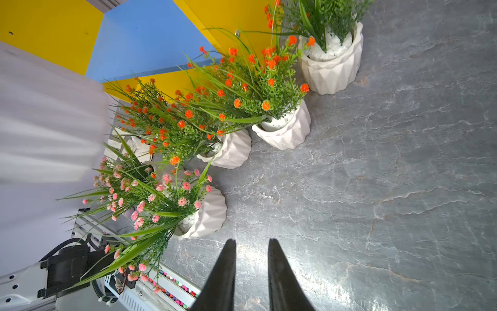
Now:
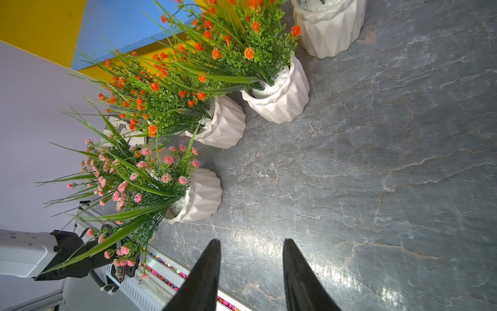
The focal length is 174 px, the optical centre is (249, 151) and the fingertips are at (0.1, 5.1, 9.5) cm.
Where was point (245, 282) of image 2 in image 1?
[247, 297]
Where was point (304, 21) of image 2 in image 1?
[308, 66]
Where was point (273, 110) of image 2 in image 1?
[279, 141]
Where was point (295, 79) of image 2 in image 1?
[300, 116]
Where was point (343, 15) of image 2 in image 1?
[342, 66]
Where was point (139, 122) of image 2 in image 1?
[158, 148]
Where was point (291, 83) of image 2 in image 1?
[296, 120]
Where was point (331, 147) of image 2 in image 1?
[329, 175]
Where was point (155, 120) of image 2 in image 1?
[176, 150]
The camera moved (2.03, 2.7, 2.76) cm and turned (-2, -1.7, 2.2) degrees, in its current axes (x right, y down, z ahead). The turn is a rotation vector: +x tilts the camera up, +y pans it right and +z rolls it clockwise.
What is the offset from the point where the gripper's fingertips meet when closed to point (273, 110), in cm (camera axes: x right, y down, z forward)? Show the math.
In image 1: (279, 141)
Lens distortion: small, but non-square pixels can throw off triangulation
Depth by eye ≈ 24.2 cm
Right of the camera ≈ 3.3 cm
Down from the camera ≈ -5.3 cm
From the fingertips = (right, down, depth) - fingertips = (3.3, -5.3, 24.2) - (0.1, 5.1, 9.5) = (3.2, -10.4, 14.7) cm
Would closing now pinch that exact spot? no
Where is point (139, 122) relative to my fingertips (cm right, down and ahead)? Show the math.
In image 1: (158, 148)
Lens distortion: small
With the camera's turn undone = (158, 148) rotated by (2, 1.7, -2.2) degrees = (164, 145)
Parallax in x = 164 - 139 = 25 px
Pixels from centre = 164 - 249 = -85 px
Depth = (focal length · move right - pixels from centre · move ahead) / parallax = (174 · 2.03 - (-85) · 2.76) / 25 = (353.22 - (-234.6)) / 25 = 587.82 / 25 = 23.5 cm
Right of the camera ≈ -14.8 cm
Down from the camera ≈ -3.6 cm
From the fingertips = (right, down, depth) - fingertips = (-14.8, -3.6, 23.5) - (0.1, 5.1, 9.5) = (-14.9, -8.7, 14.0) cm
Would closing now pinch that exact spot? no
